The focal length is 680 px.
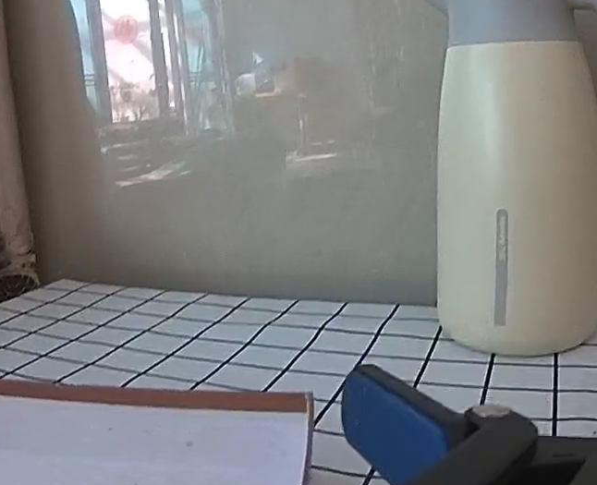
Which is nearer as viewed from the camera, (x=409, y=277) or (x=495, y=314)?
(x=495, y=314)

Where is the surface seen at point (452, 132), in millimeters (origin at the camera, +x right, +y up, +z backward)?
(112, 76, -482)

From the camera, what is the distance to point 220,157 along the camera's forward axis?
68.0 cm

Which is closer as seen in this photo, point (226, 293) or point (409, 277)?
point (409, 277)

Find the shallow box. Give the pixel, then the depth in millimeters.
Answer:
(103, 397), 344 millimeters

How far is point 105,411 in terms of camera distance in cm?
34.5

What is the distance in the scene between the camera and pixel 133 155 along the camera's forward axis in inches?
28.12

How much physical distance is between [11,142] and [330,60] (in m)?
0.38

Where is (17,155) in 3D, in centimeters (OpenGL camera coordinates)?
(-32.0, 10.0, -74.2)

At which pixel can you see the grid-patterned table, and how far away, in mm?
[322, 325], 564 mm

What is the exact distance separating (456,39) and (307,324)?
25.6cm

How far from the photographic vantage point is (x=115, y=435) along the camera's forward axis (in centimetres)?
34.4

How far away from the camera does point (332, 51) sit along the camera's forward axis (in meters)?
0.62

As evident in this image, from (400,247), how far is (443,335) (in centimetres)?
12.5

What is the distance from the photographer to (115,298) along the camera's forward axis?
0.66 metres

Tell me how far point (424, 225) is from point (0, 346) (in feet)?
1.25

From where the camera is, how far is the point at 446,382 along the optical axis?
0.45 m

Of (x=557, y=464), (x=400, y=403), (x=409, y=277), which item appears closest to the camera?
(x=557, y=464)

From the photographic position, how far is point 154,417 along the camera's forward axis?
1.121 ft
